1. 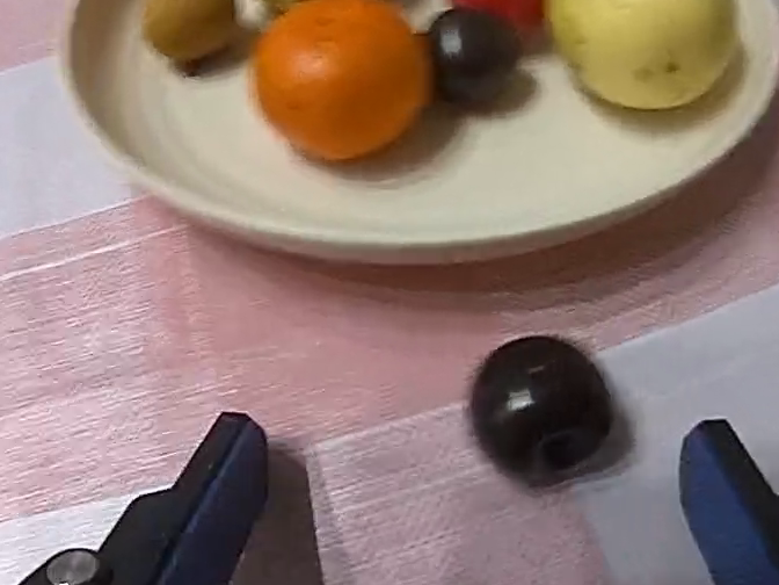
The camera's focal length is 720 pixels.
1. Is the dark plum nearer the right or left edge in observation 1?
Right
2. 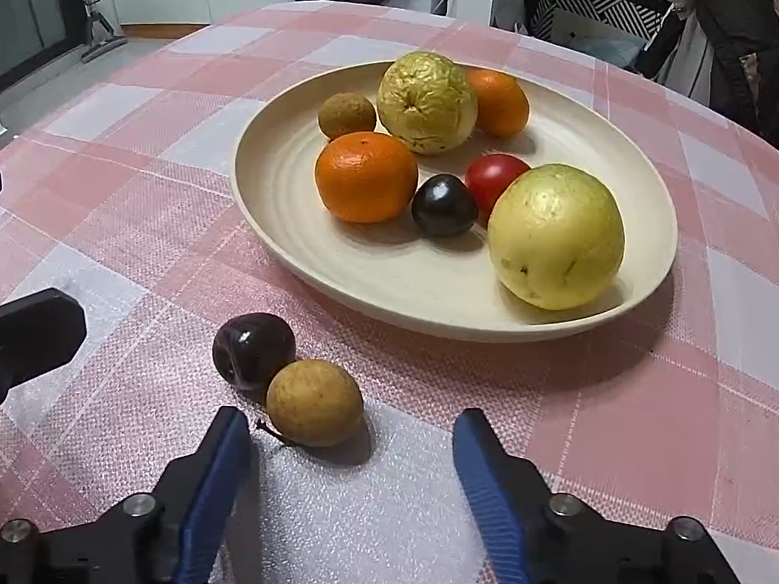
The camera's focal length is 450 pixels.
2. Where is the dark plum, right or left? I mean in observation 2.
Left
